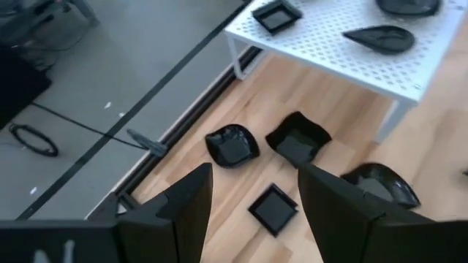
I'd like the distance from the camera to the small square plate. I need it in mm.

about 377 mm

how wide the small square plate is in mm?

about 58 mm

